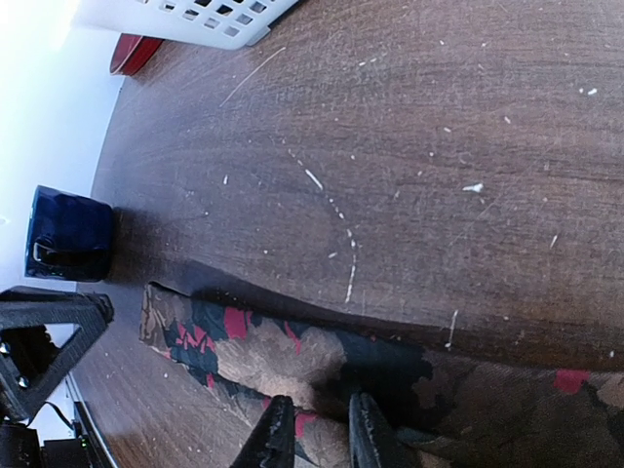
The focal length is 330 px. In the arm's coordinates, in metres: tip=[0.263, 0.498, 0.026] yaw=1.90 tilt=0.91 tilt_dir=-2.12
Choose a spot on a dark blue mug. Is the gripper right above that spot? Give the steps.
Dark blue mug: at (72, 226)
Spot straight below the gripper: (333, 405)
Error right in the image ≈ -0.247 m
Error up in the image ≈ 0.096 m
Image right, in the arm's axes = (cos(yaw), sin(yaw)) = (cos(1.90), sin(1.90)) = (-0.323, 0.946)
Image up, in the arm's axes = (-sin(yaw), cos(yaw)) = (-0.946, -0.323)
Move = error right · image right + error up · image up = -0.247 · (-0.323, 0.946) + 0.096 · (-0.946, -0.323) = (-0.011, -0.265) m
New position = tip + move = (0.263, 0.498) + (-0.011, -0.265) = (0.252, 0.233) m
Length of the move = √((-0.011)² + (-0.265)²) = 0.265 m
Lined up (within 0.02 m)? 0.265 ≥ 0.02, so no
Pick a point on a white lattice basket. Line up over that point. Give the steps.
White lattice basket: at (230, 24)
Spot straight below the gripper: (333, 405)
Error right in the image ≈ -0.043 m
Error up in the image ≈ 0.173 m
Image right, in the arm's axes = (cos(yaw), sin(yaw)) = (cos(1.90), sin(1.90)) = (-0.323, 0.946)
Image up, in the arm's axes = (-sin(yaw), cos(yaw)) = (-0.946, -0.323)
Move = error right · image right + error up · image up = -0.043 · (-0.323, 0.946) + 0.173 · (-0.946, -0.323) = (-0.150, -0.097) m
New position = tip + move = (0.263, 0.498) + (-0.150, -0.097) = (0.113, 0.401) m
Length of the move = √((-0.150)² + (-0.097)²) = 0.179 m
Lined up to begin with (within 0.02 m)? 0.179 ≥ 0.02, so no
